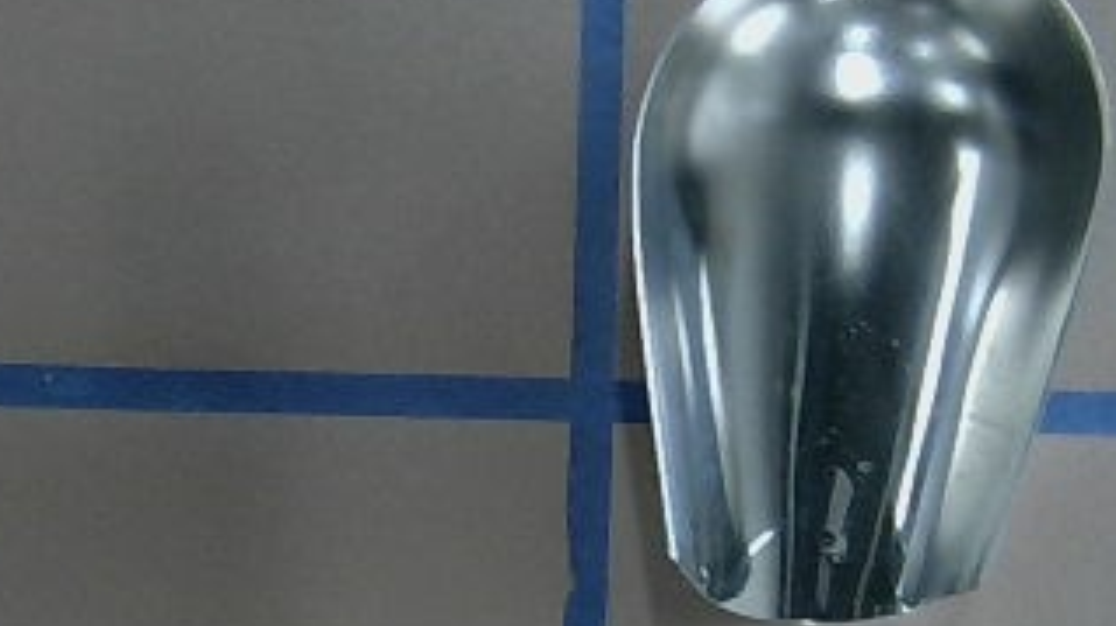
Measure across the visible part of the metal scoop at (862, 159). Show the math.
True size ≈ 9.5 cm
Endpoints: (634, 159), (1100, 159)
Apparent size = 1100 - 634 = 466 px
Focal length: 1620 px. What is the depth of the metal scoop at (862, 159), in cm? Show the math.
Depth = focal length × true size / apparent size = 1620 × 9.5 / 466 = 33.0 cm
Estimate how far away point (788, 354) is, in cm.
34.6
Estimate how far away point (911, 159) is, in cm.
33.6
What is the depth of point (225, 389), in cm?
37.6
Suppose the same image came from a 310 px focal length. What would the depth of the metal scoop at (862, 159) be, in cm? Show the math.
Depth = focal length × true size / apparent size = 310 × 9.5 / 466 = 6.3 cm
